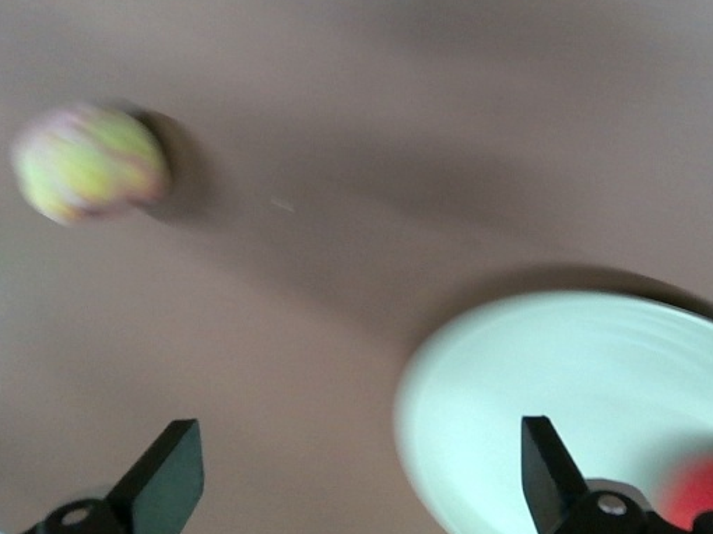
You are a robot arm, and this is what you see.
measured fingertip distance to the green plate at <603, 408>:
7 in
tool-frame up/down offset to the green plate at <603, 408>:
down 2 in
